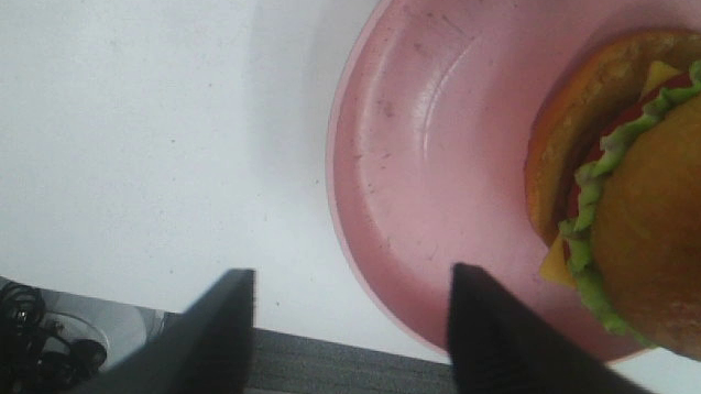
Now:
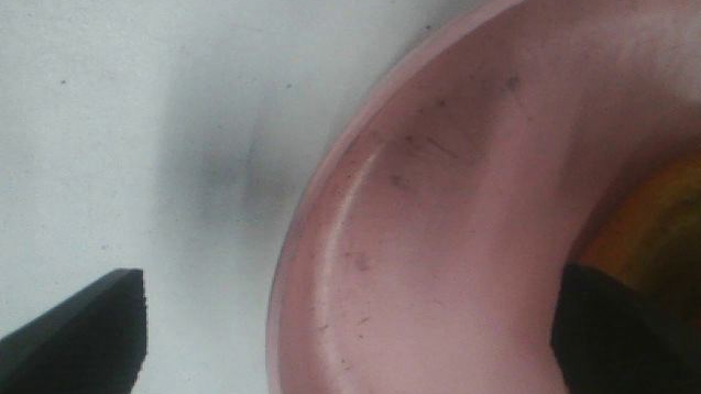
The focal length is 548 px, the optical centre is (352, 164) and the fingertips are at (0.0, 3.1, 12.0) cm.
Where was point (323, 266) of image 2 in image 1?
[362, 108]
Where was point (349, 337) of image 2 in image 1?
[375, 167]
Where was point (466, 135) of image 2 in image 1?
[470, 16]
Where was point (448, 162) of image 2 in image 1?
[456, 35]
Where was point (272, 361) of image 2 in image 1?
[330, 176]
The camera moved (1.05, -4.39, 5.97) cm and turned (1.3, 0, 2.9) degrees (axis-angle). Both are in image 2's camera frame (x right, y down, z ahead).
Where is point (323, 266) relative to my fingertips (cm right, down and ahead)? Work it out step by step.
In image 1: (362, 108)
Lens distortion: small
Corrected for the turn = (362, 108) rotated by (-1.3, 0, -2.9) degrees = (359, 120)
Disparity in y = 120 − 266 = -146 px
Pixels from centre = 120 − 164 = -44 px
Depth = (focal length × move down − pixels from centre × move ahead) ÷ disparity = (548 × (-4.39) − (-44) × 5.97) ÷ (-146) = (-2405.72 − (-262.68)) ÷ (-146) = -2143.04 ÷ (-146) = 14.7 cm
Right of the camera = (x − centre x) × depth ÷ focal length = (323 − 352) × 14.7 ÷ 548 = -0.8 cm
Down from the camera = (y − centre y) × depth ÷ focal length = (266 − 164) × 14.7 ÷ 548 = 2.7 cm
Offset = (right, down, depth) − fingertips = (-0.8, 2.7, 14.7) − (0.0, 3.1, 12.0) = (-0.8, -0.4, 2.7) cm
Between the fingers? no
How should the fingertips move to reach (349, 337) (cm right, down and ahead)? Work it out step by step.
In image 1: (375, 167)
Lens distortion: small
Corrected for the turn = (375, 167) rotated by (-1.3, 0, -2.9) degrees = (375, 178)
Disparity in y = 178 − 337 = -159 px
Pixels from centre = 178 − 164 = 14 px
Depth = (focal length × move down − pixels from centre × move ahead) ÷ disparity = (548 × (-4.39) − 14 × 5.97) ÷ (-159) = (-2405.72 − 83.58) ÷ (-159) = -2489.3 ÷ (-159) = 15.7 cm
Right of the camera = (x − centre x) × depth ÷ focal length = (349 − 352) × 15.7 ÷ 548 = -0.1 cm
Down from the camera = (y − centre y) × depth ÷ focal length = (337 − 164) × 15.7 ÷ 548 = 5.0 cm
Offset = (right, down, depth) − fingertips = (-0.1, 5.0, 15.7) − (0.0, 3.1, 12.0) = (-0.1, 1.9, 3.7) cm
Between the fingers? no
